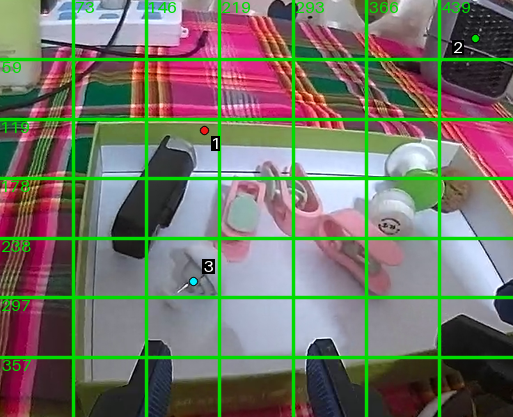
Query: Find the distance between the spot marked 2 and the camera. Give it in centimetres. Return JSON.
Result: {"answer_cm": 39.3}
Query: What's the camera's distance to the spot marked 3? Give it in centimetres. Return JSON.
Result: {"answer_cm": 18.0}
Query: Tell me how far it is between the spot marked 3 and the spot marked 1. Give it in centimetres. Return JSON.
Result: {"answer_cm": 9.0}
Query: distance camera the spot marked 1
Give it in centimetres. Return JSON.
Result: {"answer_cm": 23.1}
